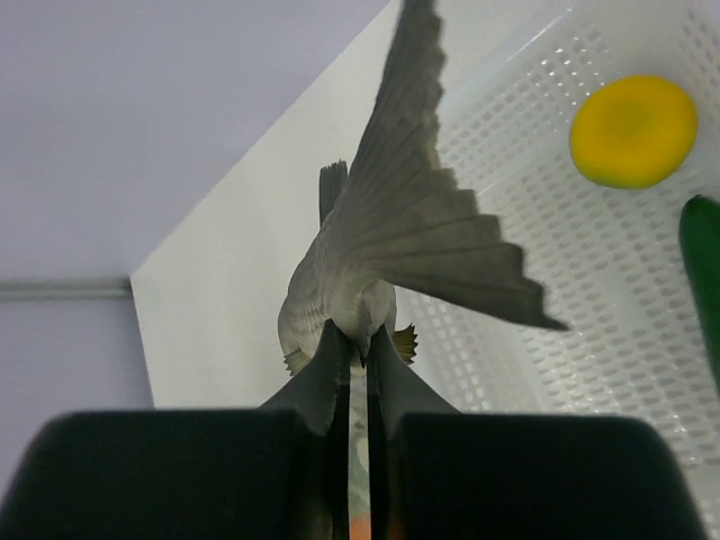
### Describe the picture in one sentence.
A wrist-camera view shows dark gripper jaws holding a grey fish near its tail, with a pale perforated basket on the right containing a yellow roundish item and a dark green item.

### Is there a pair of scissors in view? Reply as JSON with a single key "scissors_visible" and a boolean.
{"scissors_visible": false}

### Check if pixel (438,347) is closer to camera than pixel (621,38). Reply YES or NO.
NO.

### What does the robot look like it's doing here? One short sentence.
The gripper is holding a fish by its tail end, next to or over a perforated basket.

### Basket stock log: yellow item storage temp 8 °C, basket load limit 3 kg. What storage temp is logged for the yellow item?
8 °C

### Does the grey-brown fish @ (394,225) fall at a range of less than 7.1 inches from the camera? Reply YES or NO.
YES.

